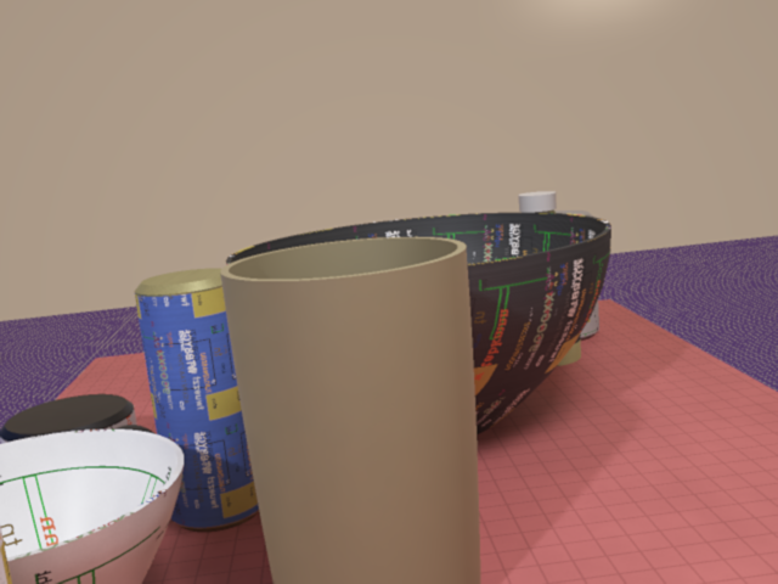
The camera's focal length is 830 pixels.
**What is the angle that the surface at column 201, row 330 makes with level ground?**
90°

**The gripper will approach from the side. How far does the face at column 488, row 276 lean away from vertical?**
5°

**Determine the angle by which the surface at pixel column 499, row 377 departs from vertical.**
36°

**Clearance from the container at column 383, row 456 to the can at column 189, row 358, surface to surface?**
5.6 cm

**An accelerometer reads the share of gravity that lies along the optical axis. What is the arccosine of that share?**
79°

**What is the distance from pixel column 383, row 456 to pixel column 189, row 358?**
15.3 cm

